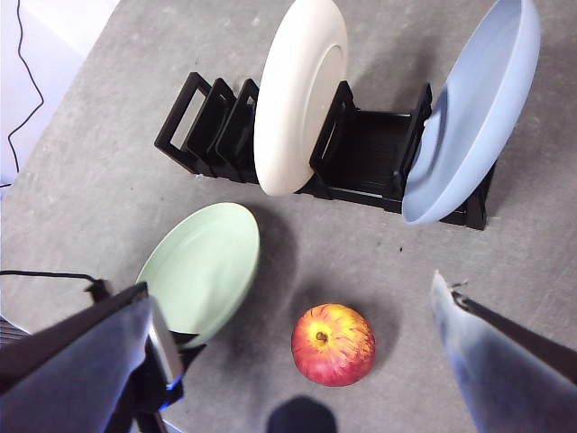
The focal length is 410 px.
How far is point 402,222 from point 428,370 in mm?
147

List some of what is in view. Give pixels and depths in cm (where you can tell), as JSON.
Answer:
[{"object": "blue plate", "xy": [473, 108]}, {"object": "cream plate", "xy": [297, 90], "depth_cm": 33.5}]

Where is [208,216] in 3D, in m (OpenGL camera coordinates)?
(-0.110, -0.002, -0.513)

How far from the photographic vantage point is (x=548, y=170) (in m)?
0.387

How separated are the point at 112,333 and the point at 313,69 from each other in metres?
0.302

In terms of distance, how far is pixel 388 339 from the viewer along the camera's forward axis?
389 millimetres

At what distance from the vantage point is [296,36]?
12.74 inches

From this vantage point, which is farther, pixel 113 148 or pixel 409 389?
pixel 113 148

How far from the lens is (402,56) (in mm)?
518

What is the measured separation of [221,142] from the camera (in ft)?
1.609

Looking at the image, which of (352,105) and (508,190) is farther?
(352,105)

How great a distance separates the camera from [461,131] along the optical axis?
383 millimetres

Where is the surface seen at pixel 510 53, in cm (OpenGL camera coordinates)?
(13.1, 9.9, -25.0)

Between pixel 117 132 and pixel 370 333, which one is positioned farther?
pixel 117 132

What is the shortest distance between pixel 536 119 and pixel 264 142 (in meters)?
0.280

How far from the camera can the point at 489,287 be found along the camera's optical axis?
1.213 ft

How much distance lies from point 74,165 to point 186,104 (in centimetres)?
31.6

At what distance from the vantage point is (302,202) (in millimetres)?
495
